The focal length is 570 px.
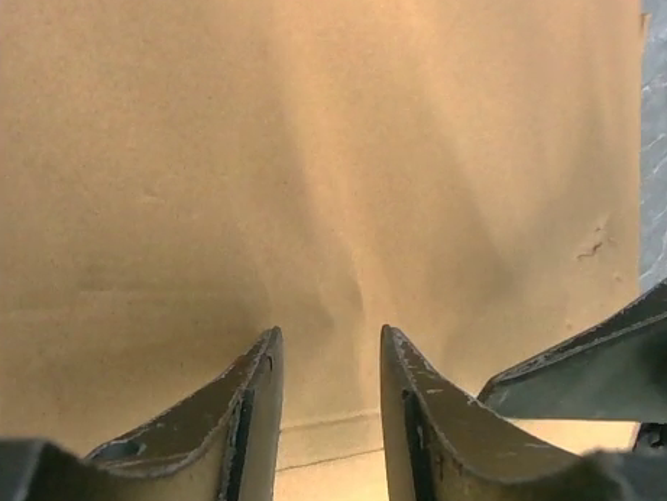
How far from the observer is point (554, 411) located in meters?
0.167

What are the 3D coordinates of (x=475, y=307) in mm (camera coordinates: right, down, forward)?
(53, 22, 212)

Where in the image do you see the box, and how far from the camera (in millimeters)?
(301, 138), 165 millimeters

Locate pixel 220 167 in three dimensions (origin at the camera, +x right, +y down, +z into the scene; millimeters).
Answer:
(-30, -22, 151)

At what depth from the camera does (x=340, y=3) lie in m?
0.171

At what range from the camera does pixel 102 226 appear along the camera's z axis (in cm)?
13.5

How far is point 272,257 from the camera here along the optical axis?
0.160 m

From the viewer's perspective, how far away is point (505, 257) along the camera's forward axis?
22.2cm

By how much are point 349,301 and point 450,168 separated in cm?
6.3

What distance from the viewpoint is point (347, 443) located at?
0.577 ft

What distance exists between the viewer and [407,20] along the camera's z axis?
18.7 cm

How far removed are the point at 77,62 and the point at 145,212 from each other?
0.122ft

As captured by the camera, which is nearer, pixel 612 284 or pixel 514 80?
pixel 514 80

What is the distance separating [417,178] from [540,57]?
8.8 centimetres

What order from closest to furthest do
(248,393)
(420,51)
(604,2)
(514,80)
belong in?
(248,393) → (420,51) → (514,80) → (604,2)

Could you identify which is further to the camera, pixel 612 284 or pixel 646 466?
pixel 612 284

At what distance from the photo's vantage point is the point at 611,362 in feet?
0.513

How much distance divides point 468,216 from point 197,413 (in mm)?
143
